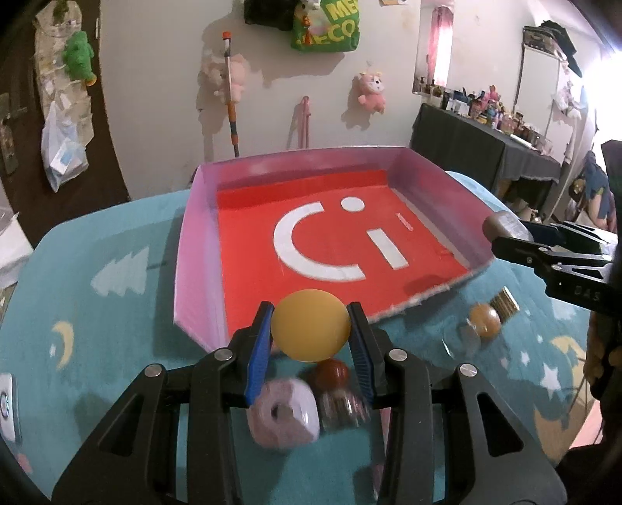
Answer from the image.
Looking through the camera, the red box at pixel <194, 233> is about 19.8 cm away.
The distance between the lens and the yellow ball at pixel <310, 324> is 10.5 cm.
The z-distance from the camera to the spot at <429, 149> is 126.6 cm.
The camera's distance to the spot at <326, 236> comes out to 27.3 cm.
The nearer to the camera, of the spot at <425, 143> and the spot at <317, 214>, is the spot at <317, 214>.
